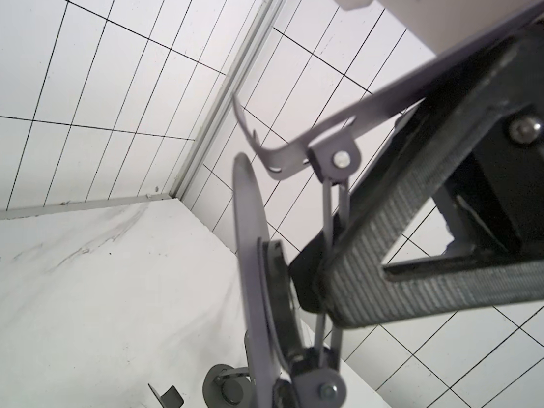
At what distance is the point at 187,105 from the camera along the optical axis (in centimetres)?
70.6

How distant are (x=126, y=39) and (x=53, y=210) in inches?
10.71

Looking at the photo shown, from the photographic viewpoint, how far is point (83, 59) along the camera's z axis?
47.2 centimetres

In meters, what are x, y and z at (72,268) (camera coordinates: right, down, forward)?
(-0.267, 0.081, 0.429)

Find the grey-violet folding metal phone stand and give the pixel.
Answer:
(248, 271)

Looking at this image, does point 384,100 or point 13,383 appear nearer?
point 384,100

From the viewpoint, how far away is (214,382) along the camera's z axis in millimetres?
425

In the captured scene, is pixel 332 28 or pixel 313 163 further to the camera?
pixel 332 28

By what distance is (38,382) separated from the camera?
30.9 centimetres

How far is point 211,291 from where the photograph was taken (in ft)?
1.834

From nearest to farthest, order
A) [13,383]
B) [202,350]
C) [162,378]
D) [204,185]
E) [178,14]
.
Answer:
[13,383] < [162,378] < [202,350] < [178,14] < [204,185]

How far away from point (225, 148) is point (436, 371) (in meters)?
0.608

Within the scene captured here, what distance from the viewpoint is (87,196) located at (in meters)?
0.624

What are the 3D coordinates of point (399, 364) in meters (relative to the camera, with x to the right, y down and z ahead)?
(0.252, 0.301, 0.670)

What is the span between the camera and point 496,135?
8.1 cm

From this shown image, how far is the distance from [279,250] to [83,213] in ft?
1.714

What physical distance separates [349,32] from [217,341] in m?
0.568

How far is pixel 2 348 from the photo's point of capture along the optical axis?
313mm
